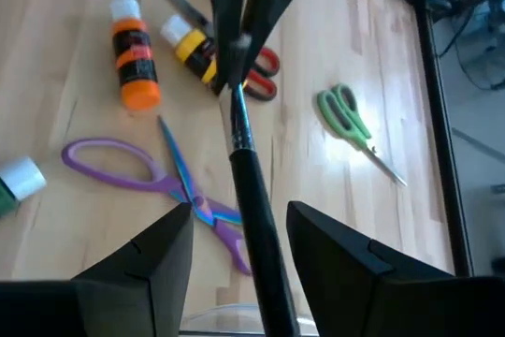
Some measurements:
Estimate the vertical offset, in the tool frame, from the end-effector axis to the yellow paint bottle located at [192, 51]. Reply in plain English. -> Go 5.5 centimetres up.
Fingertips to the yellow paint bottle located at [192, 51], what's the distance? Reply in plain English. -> That's about 23.5 centimetres.
